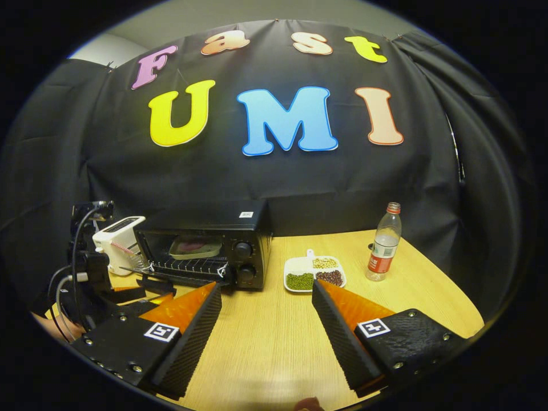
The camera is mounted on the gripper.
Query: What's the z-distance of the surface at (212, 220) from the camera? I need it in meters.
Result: 0.423 meters.
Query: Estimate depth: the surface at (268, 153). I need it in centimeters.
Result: 61.8 centimeters.
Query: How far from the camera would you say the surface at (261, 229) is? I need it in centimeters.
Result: 40.6 centimeters.
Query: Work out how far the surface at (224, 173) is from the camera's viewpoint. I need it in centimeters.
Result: 64.8 centimeters.
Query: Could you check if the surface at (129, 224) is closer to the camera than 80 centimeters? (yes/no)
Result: Yes.
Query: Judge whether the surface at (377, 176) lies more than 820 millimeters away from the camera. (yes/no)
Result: No.
